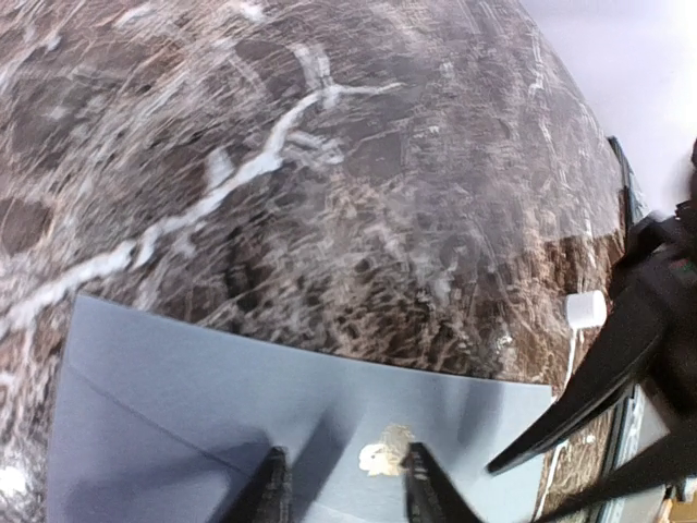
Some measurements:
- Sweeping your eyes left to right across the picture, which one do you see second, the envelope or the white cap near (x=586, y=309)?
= the white cap
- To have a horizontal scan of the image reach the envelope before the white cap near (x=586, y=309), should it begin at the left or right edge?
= left
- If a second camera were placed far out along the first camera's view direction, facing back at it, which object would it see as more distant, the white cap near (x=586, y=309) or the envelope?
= the envelope
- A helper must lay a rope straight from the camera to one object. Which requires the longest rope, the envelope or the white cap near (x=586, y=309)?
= the white cap
